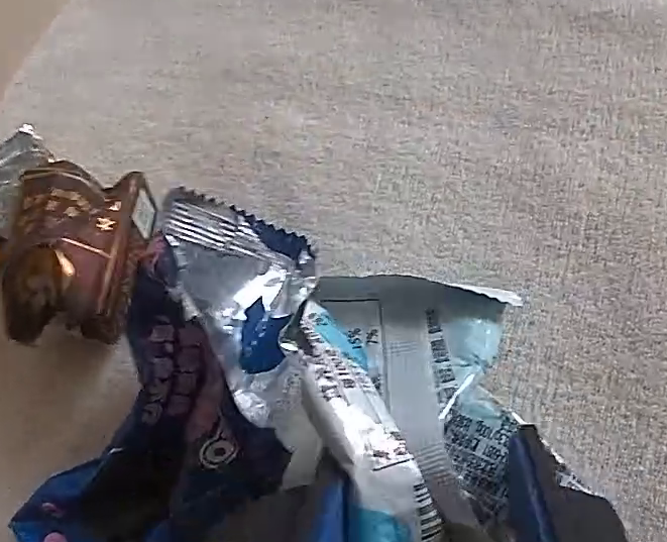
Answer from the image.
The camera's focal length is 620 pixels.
depth margin pixel x=555, y=224 over pixel x=451, y=361:
34 millimeters
depth at pixel x=174, y=291:
126 millimeters
est. distance pixel x=451, y=361 to pixel x=600, y=64:
116 millimeters
closer to camera (pixel x=235, y=306 vs pixel x=542, y=37):
Pixel x=235, y=306
pixel x=120, y=240 depth:
177 millimeters
camera range to pixel x=600, y=64:
175 millimeters
